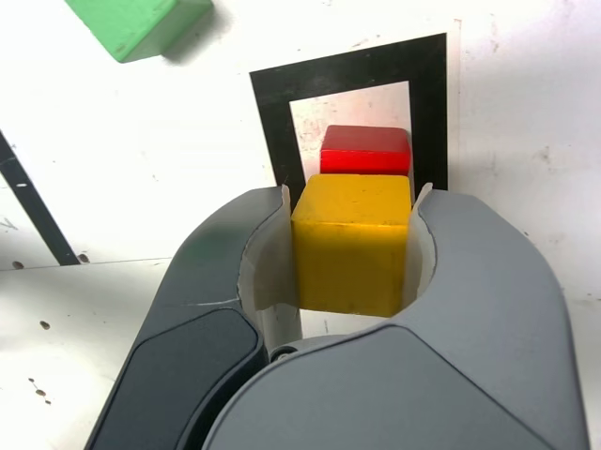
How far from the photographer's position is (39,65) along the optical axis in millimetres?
207

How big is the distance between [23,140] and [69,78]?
0.194ft

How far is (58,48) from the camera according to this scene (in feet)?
0.656

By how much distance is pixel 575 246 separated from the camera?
212mm

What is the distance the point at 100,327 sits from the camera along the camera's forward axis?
317 mm

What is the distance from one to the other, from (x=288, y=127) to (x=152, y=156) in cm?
8.8

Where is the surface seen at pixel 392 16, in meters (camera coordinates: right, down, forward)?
(0.044, -0.098, 0.169)

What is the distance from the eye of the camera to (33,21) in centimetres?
19.5

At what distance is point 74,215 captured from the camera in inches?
10.16

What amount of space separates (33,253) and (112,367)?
5.22 inches

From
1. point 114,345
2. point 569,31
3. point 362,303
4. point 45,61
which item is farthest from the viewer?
point 114,345

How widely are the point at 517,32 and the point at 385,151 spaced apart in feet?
0.269

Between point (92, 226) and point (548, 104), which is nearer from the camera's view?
point (548, 104)

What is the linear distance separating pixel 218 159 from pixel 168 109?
0.039 m

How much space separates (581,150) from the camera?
186 millimetres

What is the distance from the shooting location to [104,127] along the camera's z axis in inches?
8.67

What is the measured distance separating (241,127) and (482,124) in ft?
0.420

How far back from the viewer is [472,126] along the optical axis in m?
0.188

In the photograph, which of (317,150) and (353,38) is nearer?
(353,38)

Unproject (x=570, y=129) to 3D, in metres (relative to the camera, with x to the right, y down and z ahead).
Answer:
(0.137, -0.048, 0.182)

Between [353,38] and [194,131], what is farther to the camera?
[194,131]

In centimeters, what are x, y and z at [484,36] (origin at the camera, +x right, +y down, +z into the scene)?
(8.6, -8.8, 16.8)

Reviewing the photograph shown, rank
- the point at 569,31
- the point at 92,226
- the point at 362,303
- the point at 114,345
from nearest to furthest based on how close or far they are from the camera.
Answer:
the point at 362,303
the point at 569,31
the point at 92,226
the point at 114,345
